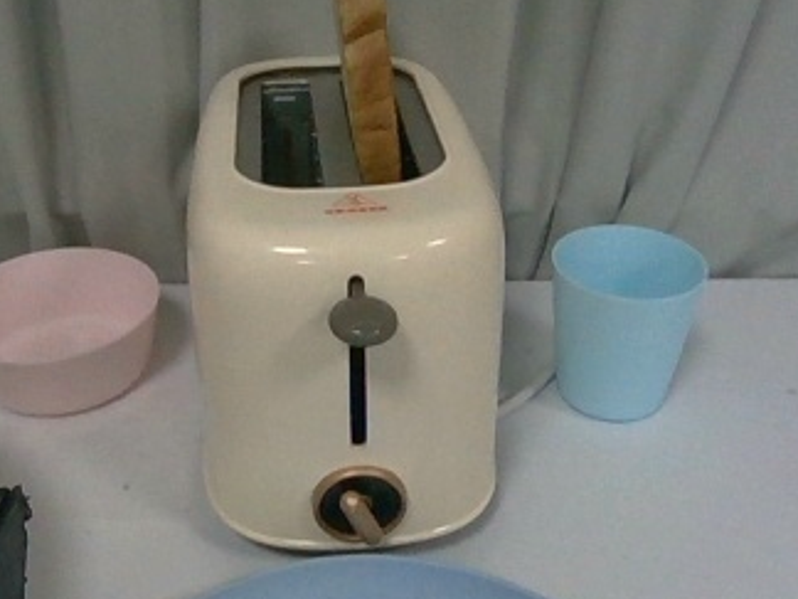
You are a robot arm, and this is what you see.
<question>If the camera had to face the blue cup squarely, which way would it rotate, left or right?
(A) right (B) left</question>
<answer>(A)</answer>
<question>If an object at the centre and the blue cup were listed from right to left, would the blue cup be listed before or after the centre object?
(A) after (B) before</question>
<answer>(B)</answer>
